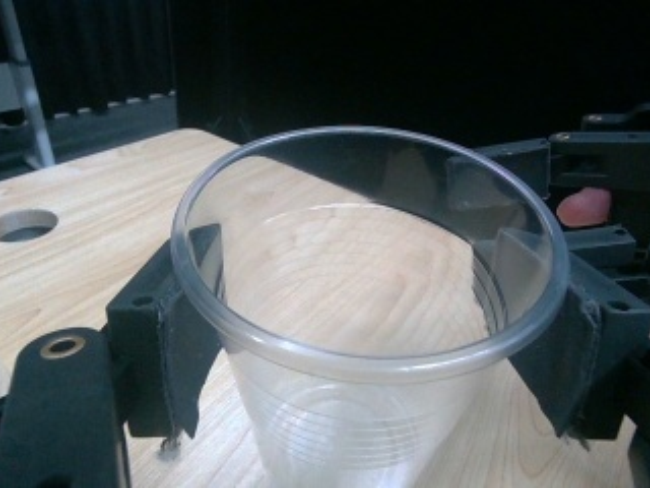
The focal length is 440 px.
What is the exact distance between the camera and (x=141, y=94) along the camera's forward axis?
2348 millimetres

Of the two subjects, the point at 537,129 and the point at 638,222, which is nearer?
the point at 638,222

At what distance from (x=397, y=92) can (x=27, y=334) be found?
3.122 feet

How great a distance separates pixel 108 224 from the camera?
0.363 meters

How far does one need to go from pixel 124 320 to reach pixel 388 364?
0.041 metres

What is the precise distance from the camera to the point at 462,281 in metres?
0.109

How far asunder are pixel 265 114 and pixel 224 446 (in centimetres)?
125.2

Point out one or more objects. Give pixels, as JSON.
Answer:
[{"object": "clear plastic cup", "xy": [364, 306]}]

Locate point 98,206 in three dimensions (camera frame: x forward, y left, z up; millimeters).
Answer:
(385, 200, 33)

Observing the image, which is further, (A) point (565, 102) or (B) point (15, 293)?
(A) point (565, 102)

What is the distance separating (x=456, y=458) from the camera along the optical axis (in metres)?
0.227

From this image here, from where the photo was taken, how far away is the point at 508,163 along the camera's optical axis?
0.581 ft

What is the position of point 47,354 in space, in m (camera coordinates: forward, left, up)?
(0.065, 0.042, -0.017)

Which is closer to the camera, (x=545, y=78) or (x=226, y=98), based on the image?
(x=545, y=78)

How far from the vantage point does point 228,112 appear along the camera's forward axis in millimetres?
1429

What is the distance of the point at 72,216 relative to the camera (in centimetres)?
36.8

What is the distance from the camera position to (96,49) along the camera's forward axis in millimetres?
2073
